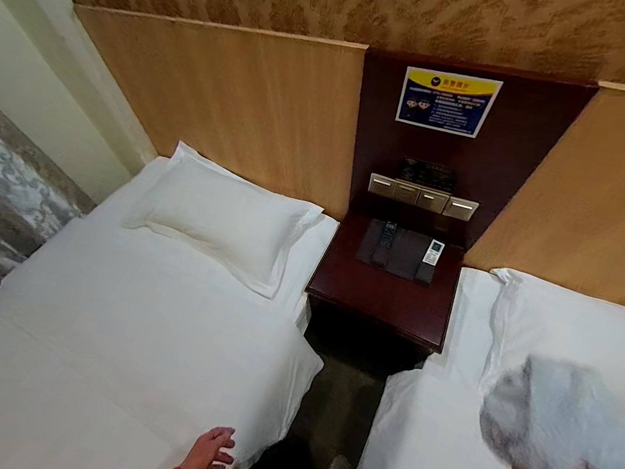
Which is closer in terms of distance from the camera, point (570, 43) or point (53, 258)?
point (570, 43)

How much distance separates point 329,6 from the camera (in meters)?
0.67

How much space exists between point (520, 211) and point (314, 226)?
2.388 feet

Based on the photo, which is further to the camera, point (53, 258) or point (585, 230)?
point (53, 258)

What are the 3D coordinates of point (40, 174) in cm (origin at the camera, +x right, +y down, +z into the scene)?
(-103.2, -22.7, 105.8)

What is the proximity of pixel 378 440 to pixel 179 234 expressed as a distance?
3.610ft

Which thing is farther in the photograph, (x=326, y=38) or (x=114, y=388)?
(x=114, y=388)

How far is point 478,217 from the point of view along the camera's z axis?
1027mm

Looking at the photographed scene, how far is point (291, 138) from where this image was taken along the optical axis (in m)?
1.06

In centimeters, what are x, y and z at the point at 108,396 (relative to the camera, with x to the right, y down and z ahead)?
(-71.4, 56.4, 97.3)

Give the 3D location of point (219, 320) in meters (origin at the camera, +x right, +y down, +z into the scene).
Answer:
(-0.328, 0.304, 0.986)

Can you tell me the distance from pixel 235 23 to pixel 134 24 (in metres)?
0.38

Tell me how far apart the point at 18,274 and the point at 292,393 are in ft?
3.62

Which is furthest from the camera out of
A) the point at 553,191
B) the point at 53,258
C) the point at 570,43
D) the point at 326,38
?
the point at 53,258

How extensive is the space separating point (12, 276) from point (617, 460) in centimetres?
160.9

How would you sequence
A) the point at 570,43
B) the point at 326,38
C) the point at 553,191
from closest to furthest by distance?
the point at 570,43 < the point at 326,38 < the point at 553,191

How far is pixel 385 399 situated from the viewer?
3.229 ft

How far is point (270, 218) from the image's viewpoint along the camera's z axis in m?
1.16

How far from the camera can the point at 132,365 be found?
1.02m

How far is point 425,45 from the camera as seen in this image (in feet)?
2.15

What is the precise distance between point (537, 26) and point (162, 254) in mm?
1409

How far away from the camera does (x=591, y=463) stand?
0.28 meters

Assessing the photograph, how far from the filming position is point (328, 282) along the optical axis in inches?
48.11
